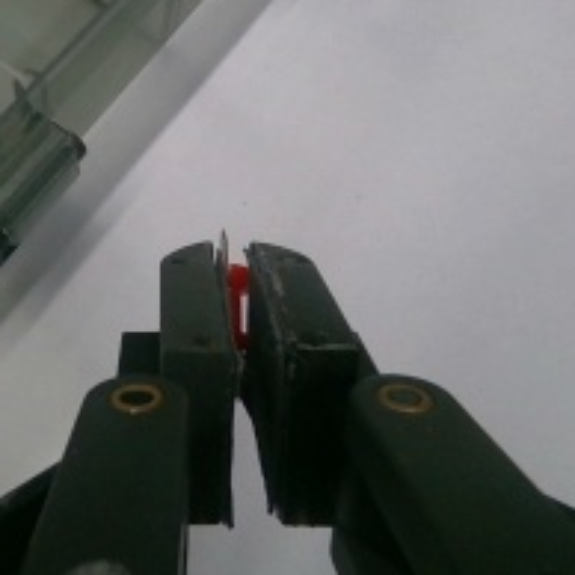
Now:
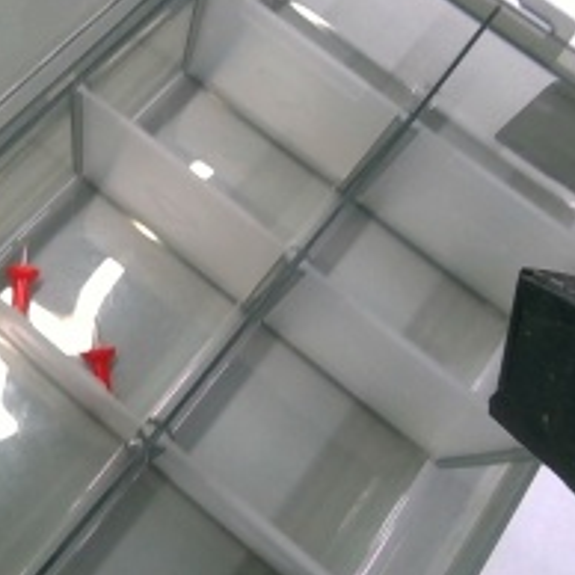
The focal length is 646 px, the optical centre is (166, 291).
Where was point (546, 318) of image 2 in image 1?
on the gripper
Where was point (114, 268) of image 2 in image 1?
out of view
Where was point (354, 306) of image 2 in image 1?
out of view
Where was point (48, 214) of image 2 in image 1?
out of view
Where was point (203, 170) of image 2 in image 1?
out of view
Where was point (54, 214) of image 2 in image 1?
out of view
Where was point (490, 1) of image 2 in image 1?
out of view
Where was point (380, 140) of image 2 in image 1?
out of view
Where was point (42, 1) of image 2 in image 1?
out of view
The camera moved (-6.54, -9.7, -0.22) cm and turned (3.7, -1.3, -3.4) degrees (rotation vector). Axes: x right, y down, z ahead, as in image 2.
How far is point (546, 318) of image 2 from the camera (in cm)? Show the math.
In image 1: it moves with the camera, so can't triangulate
Depth by eye: about 8.5 cm
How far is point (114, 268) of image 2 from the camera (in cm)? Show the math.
In image 1: out of view, so can't triangulate
Depth by eye: about 17.7 cm
